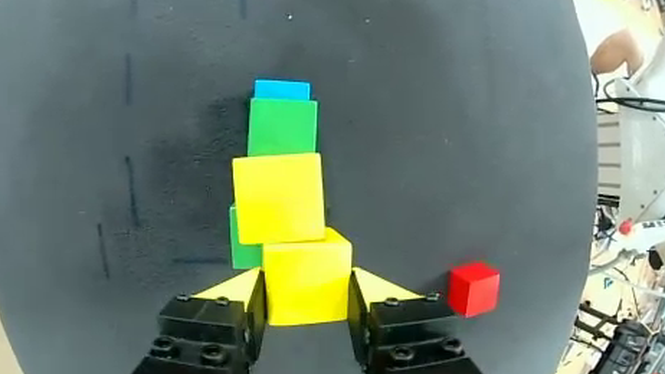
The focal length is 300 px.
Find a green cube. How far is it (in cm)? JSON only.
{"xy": [284, 125], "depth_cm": 13.3}
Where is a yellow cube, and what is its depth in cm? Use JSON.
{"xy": [307, 274], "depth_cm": 10.1}
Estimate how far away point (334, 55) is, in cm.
19.4
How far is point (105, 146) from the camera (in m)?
0.177
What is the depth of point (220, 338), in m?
0.070
